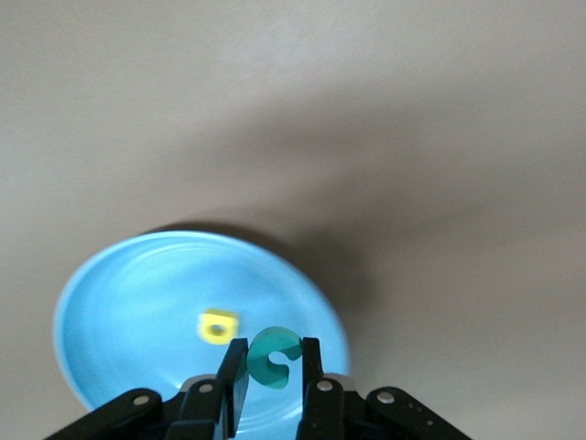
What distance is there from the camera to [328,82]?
0.648 ft

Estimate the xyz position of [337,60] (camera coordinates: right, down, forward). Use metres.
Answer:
(0.023, -0.089, 0.193)

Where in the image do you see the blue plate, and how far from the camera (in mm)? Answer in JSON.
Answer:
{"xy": [138, 313], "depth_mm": 249}

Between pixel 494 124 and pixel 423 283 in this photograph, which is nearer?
pixel 494 124

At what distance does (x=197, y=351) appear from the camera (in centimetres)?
25.9

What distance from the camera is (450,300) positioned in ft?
0.795

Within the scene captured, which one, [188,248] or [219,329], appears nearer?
[188,248]

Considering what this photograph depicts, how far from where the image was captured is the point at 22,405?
0.967ft

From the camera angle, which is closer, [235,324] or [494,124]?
[494,124]

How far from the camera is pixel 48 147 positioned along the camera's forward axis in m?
0.217

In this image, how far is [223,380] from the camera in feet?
0.408

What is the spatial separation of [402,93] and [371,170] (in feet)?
0.151

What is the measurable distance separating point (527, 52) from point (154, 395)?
0.236 m

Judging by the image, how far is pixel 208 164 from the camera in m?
0.217

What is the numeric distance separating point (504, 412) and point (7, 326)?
1.273ft

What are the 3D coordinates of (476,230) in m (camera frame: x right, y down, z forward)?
(0.115, 0.004, 0.224)

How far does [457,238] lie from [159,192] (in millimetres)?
192

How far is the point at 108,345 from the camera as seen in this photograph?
0.843 feet
